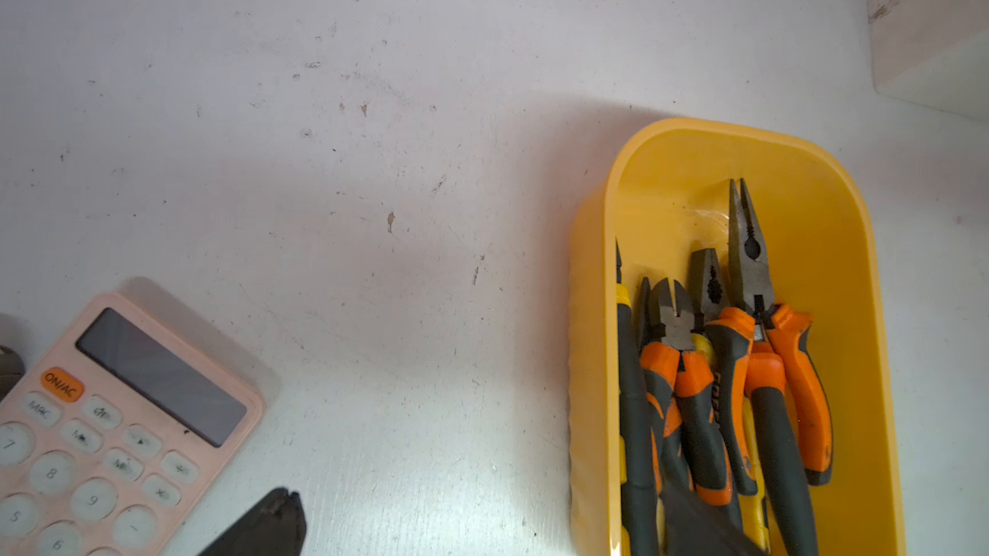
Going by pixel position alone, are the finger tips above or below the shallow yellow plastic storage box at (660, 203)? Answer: Below
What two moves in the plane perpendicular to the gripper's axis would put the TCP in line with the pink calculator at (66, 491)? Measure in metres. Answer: Left 0.173 m, then down 0.054 m
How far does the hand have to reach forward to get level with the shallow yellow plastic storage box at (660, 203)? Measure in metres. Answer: ~0.187 m
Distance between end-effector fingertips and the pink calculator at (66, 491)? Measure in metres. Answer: ~0.187 m
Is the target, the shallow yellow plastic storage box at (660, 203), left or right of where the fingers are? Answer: Right
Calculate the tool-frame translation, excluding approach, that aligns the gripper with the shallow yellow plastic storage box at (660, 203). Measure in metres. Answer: Right 0.121 m, then up 0.024 m
